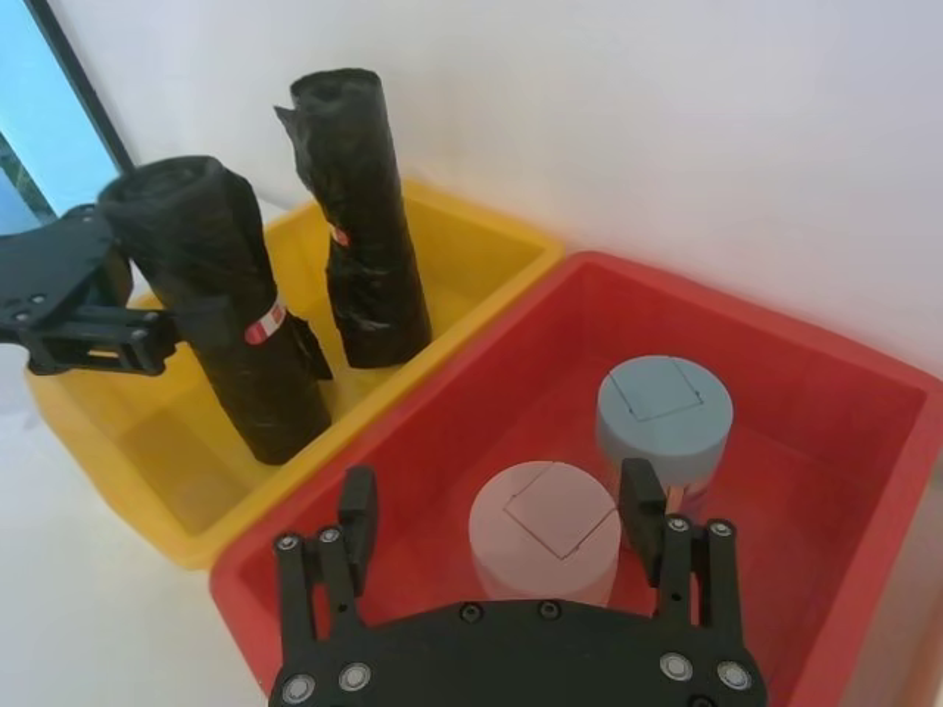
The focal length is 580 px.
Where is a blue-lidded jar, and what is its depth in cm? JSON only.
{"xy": [665, 414], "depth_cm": 21.3}
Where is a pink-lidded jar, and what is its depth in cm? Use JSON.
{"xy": [544, 535], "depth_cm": 18.4}
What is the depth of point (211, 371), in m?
0.270
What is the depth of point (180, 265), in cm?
22.8
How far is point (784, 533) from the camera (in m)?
0.256
